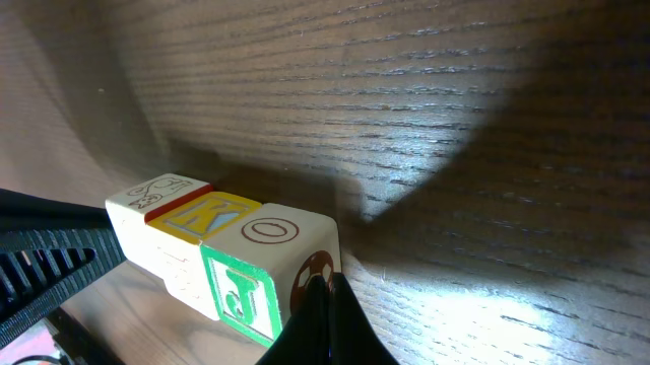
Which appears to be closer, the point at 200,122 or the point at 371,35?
the point at 371,35

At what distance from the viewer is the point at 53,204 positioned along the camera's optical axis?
132mm

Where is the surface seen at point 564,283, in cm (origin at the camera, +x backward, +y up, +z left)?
(-6.9, -2.2, -5.1)

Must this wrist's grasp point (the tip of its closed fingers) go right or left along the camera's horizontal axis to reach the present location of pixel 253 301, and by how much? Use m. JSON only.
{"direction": "left", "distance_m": 0.018}

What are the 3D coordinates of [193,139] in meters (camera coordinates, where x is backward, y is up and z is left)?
(-0.127, 0.016, 0.050)

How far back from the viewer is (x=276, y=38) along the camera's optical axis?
87mm

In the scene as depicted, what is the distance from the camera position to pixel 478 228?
75 millimetres

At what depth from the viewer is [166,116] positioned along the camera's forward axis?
0.432 ft

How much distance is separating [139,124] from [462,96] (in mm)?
136

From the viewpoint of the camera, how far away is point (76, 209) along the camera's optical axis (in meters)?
0.134

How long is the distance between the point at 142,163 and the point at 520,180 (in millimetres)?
158

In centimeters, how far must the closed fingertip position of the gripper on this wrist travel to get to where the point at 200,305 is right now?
4.1

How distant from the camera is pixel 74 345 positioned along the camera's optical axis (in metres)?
0.438

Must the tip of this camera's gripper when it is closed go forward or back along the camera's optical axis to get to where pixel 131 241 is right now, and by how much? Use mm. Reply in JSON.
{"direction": "forward", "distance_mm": 25}

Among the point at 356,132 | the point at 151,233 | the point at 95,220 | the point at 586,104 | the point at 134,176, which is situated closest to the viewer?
the point at 586,104

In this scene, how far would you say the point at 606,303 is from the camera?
6.6cm

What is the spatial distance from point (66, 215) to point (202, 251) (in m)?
0.079

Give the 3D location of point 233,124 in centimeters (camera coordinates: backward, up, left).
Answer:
(-11.0, 1.9, 3.0)

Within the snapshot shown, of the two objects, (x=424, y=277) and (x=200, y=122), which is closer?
(x=424, y=277)

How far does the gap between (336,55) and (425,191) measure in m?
0.039

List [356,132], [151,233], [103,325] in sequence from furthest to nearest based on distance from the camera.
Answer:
[103,325]
[151,233]
[356,132]

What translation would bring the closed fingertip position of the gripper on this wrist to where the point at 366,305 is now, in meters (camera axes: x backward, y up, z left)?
(-0.012, -0.006, -0.015)

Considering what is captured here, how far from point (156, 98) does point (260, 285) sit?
0.302 ft

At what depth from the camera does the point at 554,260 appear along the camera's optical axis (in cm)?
6.8

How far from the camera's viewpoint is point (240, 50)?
9.6 cm

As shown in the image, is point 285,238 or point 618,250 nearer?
point 618,250

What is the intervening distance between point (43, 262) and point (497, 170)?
0.160 m
